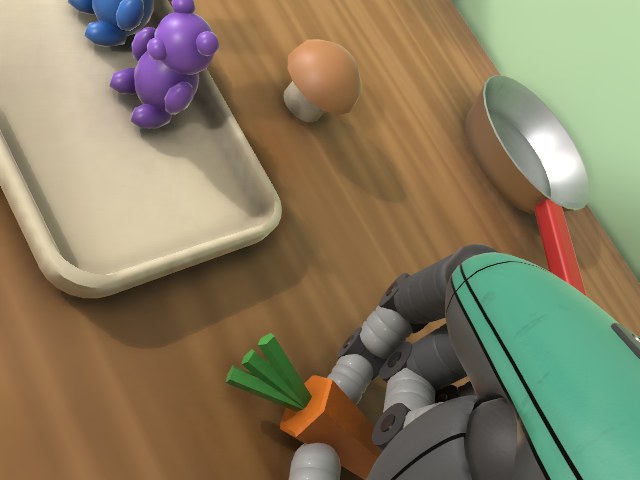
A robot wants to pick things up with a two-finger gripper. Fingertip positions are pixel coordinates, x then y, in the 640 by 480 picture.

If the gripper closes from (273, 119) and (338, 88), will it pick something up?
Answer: Yes

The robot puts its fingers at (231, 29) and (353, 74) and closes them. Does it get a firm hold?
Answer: No

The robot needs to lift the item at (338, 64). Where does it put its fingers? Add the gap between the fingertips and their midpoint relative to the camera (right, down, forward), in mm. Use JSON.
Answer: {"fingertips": [[258, 56], [351, 142]], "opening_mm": 61, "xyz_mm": [-7, -68, 252]}

